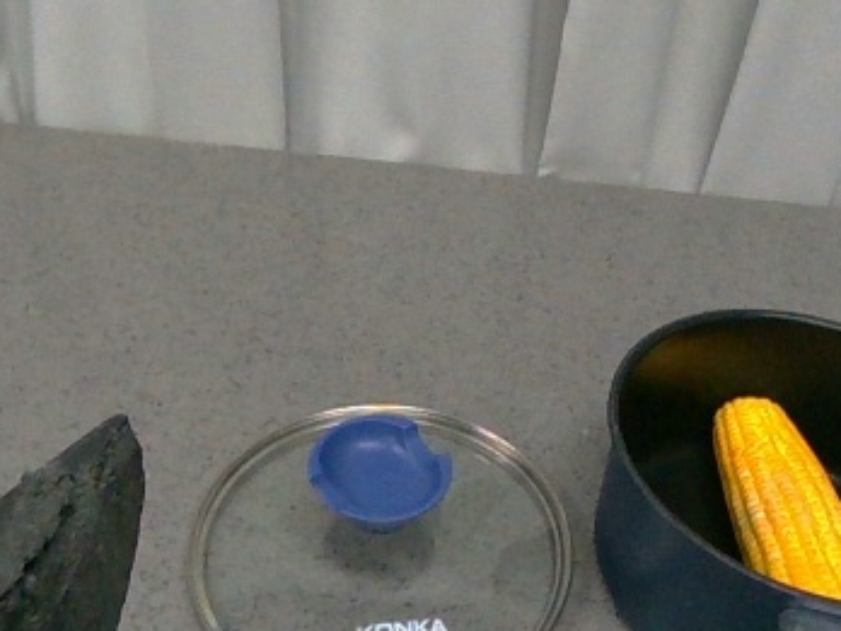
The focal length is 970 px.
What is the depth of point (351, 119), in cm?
73.1
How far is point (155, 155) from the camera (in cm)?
72.7
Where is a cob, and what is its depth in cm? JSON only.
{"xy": [796, 533], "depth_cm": 37.7}
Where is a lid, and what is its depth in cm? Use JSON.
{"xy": [383, 564], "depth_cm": 42.1}
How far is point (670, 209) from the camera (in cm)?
71.2
